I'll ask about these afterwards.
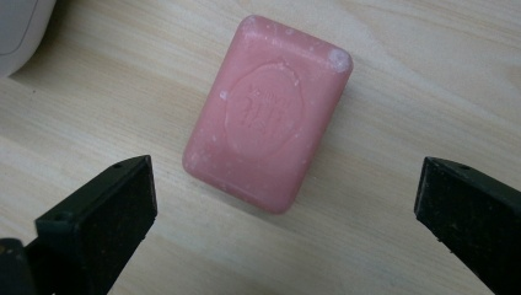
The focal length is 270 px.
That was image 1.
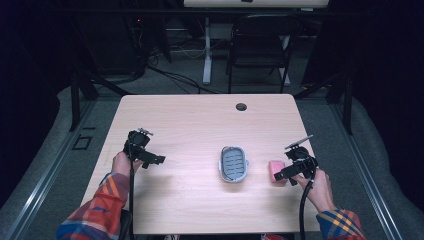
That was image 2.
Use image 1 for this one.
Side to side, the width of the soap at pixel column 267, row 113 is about 5.1 cm.
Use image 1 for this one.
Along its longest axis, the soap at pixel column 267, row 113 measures 7.5 cm.
